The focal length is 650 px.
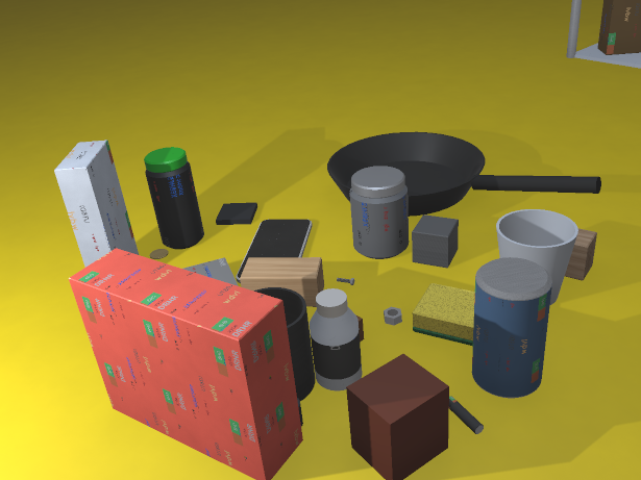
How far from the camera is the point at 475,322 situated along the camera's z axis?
2.000 ft

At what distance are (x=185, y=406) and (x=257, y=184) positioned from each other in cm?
56.8

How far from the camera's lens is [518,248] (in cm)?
69.6

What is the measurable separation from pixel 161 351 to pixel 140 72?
4.583ft

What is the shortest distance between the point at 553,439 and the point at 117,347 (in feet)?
1.304

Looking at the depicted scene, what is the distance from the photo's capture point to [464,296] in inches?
28.52

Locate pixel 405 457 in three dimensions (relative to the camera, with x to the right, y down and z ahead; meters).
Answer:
(0.071, 0.181, 0.543)

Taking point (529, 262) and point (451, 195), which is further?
point (451, 195)

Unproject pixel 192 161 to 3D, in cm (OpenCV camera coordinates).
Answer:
(-23.6, -14.4, 119.9)

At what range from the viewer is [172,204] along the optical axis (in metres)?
0.882

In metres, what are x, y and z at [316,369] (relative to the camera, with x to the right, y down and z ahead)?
(-0.004, 0.130, 0.655)

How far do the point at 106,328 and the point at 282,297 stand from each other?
17.2 cm

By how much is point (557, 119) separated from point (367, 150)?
386 mm

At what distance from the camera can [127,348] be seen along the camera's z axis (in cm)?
57.9

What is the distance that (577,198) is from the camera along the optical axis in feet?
3.117

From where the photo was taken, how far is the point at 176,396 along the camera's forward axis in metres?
0.572

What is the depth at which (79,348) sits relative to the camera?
2.455 ft

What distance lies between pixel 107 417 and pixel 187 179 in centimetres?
34.9

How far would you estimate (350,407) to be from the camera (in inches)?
22.02
